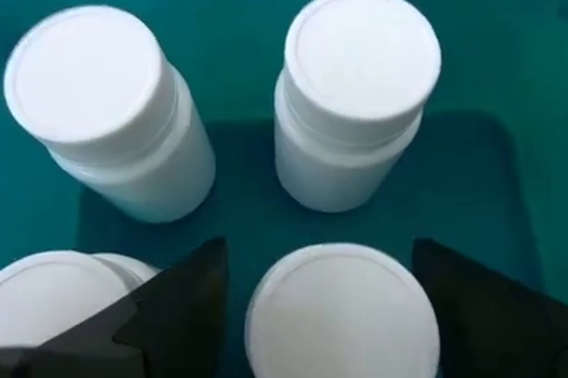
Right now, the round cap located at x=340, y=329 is 28 millimeters from the gripper tips.
